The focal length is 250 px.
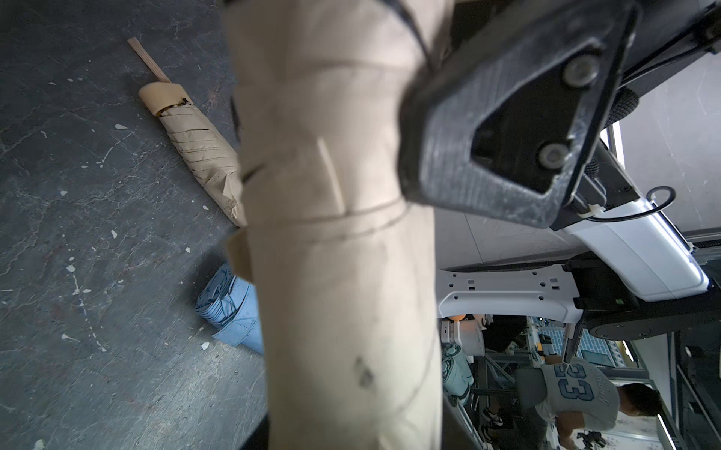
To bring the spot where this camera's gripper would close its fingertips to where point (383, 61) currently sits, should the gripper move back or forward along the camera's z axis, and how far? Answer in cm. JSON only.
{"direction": "back", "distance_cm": 5.4}

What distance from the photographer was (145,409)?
222mm

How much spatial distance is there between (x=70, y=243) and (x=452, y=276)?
0.434 meters

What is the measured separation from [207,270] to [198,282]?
0.015 metres

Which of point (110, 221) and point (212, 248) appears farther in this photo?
point (212, 248)

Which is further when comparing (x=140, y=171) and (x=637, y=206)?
(x=140, y=171)

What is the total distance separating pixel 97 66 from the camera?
251mm

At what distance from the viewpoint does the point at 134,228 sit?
0.245 metres

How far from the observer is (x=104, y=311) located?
215mm

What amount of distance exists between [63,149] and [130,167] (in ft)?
0.149

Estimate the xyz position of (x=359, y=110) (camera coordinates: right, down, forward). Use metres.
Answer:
(0.000, -0.015, 0.038)

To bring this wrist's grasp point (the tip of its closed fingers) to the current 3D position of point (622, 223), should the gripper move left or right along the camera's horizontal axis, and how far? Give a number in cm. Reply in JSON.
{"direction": "right", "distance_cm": 21.8}

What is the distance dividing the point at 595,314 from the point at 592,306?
12mm

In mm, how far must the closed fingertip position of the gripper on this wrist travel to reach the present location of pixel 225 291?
216

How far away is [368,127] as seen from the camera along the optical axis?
39 millimetres

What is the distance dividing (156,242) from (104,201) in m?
0.053

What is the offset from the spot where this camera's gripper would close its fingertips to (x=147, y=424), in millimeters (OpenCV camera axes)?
(-186, 121, 126)

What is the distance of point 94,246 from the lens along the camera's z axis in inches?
8.64

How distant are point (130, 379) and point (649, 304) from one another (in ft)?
1.709

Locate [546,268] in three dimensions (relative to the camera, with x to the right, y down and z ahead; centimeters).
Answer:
(25.8, 6.8, 34.7)

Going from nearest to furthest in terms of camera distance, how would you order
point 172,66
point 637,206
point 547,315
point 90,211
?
1. point 637,206
2. point 90,211
3. point 172,66
4. point 547,315

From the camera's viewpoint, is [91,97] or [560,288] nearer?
[91,97]

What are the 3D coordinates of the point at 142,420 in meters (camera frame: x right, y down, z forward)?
(-0.189, 0.167, 0.219)

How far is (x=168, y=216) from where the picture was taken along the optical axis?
0.271 meters

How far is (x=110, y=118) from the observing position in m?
0.249

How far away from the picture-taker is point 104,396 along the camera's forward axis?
0.204 m

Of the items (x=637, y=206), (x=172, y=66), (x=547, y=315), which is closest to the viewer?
(x=637, y=206)
